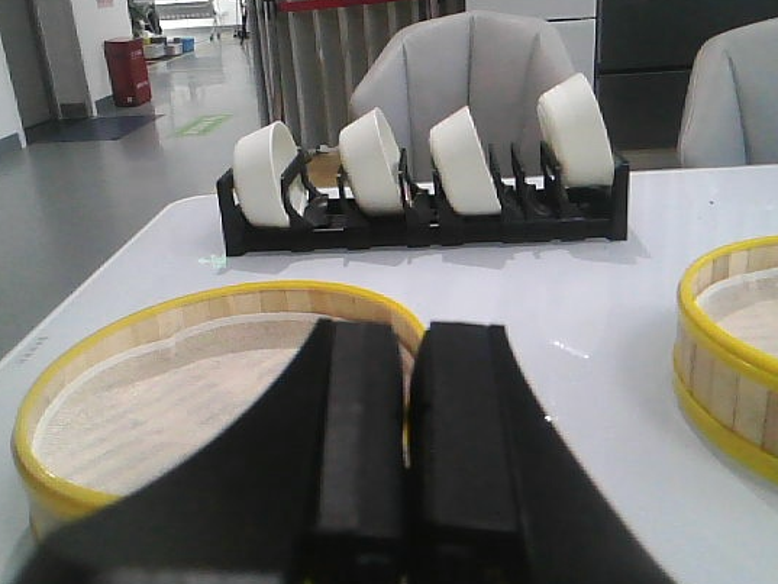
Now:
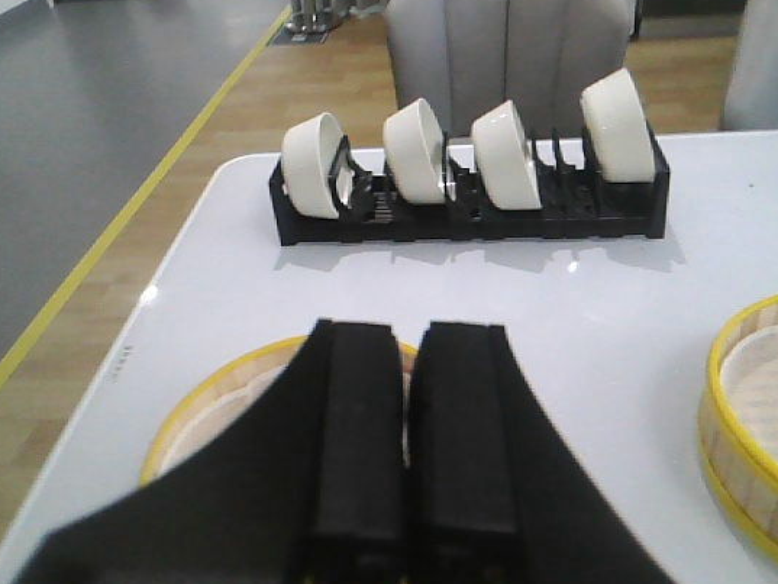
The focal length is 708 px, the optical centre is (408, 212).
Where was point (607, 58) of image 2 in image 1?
hidden
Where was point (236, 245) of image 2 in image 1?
[180, 257]
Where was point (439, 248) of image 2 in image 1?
[395, 254]
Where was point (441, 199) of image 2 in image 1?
[398, 204]
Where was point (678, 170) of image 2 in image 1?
[638, 191]
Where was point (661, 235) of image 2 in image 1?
[624, 237]
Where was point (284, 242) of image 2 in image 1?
[230, 253]
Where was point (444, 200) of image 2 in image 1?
[401, 206]
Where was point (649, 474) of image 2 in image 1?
[625, 417]
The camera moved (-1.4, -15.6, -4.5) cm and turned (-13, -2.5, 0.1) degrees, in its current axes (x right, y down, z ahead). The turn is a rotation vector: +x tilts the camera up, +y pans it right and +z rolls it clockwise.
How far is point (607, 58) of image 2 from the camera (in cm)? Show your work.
Match in image 1: hidden, so can't triangulate
Depth ≈ 136.2 cm
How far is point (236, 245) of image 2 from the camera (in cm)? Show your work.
Match in image 1: (180, 257)
Lens distortion: small
With the camera's turn undone = (180, 257) rotated by (13, 2.5, -0.1) degrees = (211, 96)
Disparity in y = 96 − 245 = -149 px
Pixels from centre = 96 − 212 = -116 px
Depth = (focal length × move down − pixels from centre × move ahead) ÷ disparity = (708 × (-15.6) − (-116) × (-4.5)) ÷ (-149) = (-11044.8 − 522) ÷ (-149) = -11566.8 ÷ (-149) = 77.6 cm
